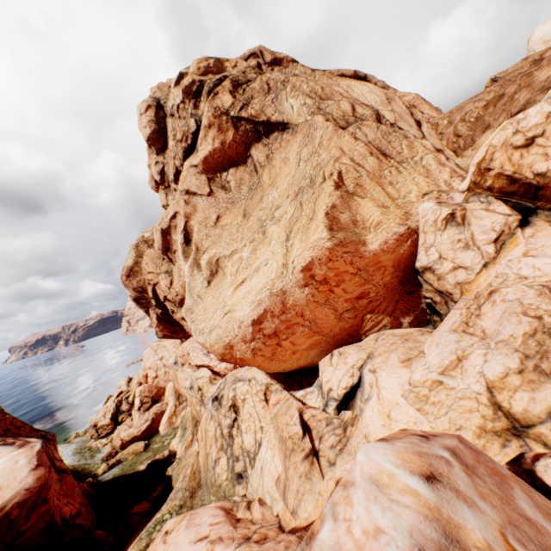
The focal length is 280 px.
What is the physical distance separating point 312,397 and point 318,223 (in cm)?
789

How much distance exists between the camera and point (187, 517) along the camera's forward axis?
11703 millimetres

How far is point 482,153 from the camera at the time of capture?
35.3 ft

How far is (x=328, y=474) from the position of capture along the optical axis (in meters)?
9.24

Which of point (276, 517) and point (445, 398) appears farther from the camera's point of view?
point (276, 517)

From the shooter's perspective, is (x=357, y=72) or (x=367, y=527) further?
(x=357, y=72)

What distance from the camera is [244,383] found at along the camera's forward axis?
14711mm

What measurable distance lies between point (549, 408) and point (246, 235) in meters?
12.5

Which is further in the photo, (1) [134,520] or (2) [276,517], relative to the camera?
(1) [134,520]

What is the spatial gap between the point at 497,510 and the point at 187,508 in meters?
17.8

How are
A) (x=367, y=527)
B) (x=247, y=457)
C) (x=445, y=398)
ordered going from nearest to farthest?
(x=367, y=527) < (x=445, y=398) < (x=247, y=457)

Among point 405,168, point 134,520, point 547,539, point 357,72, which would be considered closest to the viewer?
point 547,539

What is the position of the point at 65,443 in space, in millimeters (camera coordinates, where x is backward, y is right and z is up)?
(-43312, -32958, -26461)

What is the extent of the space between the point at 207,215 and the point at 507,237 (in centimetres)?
1456

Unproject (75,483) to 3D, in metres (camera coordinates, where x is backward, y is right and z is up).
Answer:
(-17.83, -12.95, -13.45)

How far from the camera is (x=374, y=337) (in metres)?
12.1

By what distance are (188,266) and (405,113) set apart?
18.6 m

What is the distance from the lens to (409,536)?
7.89 feet

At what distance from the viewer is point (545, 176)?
951 centimetres

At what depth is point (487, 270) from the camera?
385 inches

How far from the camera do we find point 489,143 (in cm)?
1068

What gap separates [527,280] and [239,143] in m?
16.7

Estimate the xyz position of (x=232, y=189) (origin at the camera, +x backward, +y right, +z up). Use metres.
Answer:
(-17.59, -2.78, 5.47)
